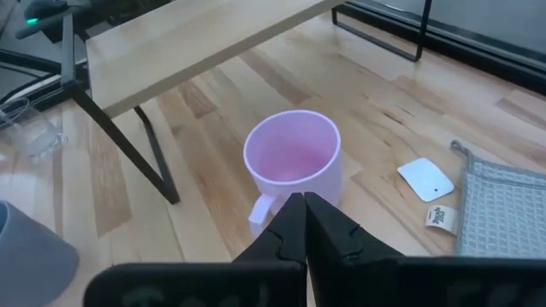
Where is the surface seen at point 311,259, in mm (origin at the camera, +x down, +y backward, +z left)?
(34, -89, -12)

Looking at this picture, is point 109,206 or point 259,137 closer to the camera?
point 259,137

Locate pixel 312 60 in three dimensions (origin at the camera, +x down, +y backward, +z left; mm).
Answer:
(-160, -486, -69)

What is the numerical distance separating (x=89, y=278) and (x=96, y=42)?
0.938 ft

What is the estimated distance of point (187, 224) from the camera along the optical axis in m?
0.325

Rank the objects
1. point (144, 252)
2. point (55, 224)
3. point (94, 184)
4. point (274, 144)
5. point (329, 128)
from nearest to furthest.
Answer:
point (329, 128), point (274, 144), point (144, 252), point (55, 224), point (94, 184)

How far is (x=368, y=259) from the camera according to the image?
0.059 m

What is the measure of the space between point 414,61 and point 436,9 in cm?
11.8

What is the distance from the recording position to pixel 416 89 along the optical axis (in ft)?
1.258

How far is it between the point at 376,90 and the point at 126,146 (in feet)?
1.079

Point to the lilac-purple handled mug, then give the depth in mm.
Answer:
(292, 162), 310 mm

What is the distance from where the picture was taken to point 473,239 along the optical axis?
238 mm

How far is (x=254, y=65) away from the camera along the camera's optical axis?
51.7cm

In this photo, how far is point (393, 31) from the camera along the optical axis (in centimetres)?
47.8

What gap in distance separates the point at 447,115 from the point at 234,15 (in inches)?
11.09

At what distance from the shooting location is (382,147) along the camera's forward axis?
0.334m

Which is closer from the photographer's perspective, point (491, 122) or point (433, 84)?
point (491, 122)

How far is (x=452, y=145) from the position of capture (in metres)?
0.311
